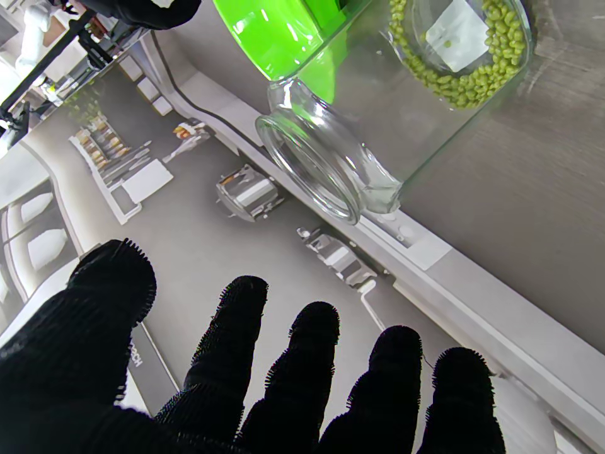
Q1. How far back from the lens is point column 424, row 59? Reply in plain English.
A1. The range from the camera to point column 424, row 59 is 0.273 metres.

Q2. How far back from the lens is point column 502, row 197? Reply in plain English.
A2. The range from the camera to point column 502, row 197 is 0.351 metres.

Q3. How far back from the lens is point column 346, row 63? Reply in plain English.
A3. The range from the camera to point column 346, row 63 is 0.213 metres.

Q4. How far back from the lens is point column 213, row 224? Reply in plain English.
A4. The range from the camera to point column 213, row 224 is 0.649 metres.

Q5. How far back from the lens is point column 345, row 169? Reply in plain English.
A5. The range from the camera to point column 345, row 169 is 0.201 metres.

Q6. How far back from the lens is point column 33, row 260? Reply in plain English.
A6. The range from the camera to point column 33, row 260 is 0.704 metres.

